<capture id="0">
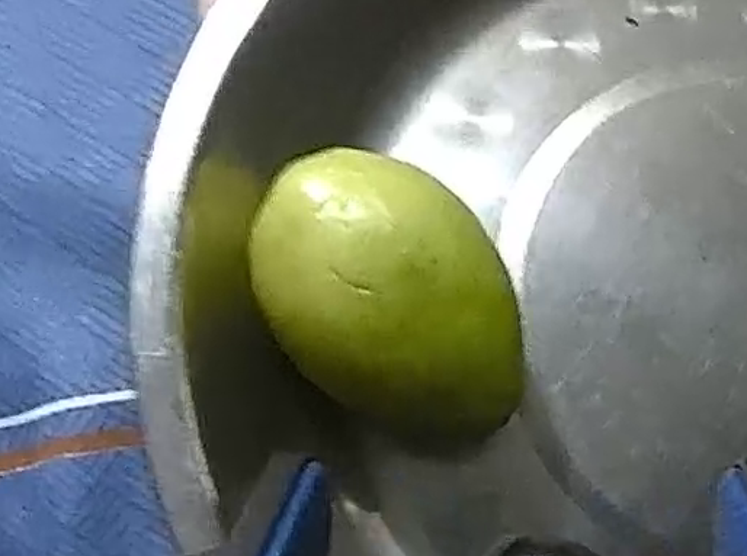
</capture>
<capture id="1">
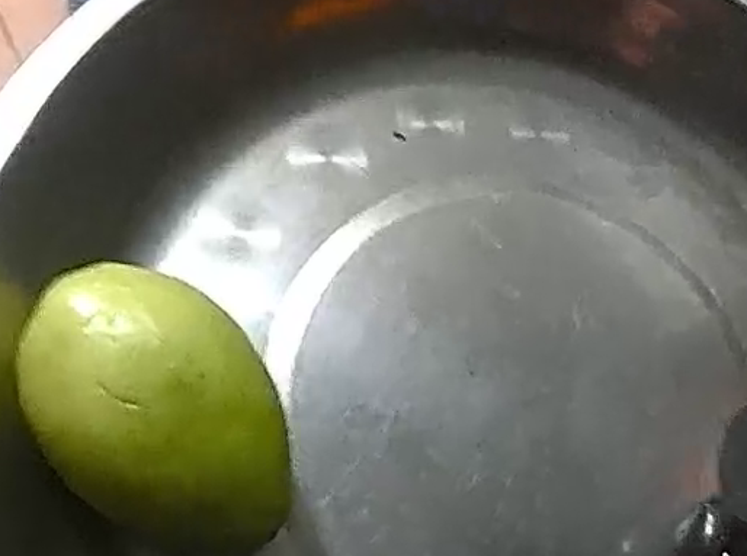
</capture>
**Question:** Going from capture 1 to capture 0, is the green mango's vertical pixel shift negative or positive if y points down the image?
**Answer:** negative

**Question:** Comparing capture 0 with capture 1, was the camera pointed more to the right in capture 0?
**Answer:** no

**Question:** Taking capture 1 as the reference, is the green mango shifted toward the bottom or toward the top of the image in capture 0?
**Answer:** toward the top

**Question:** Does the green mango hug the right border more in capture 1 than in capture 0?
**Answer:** no

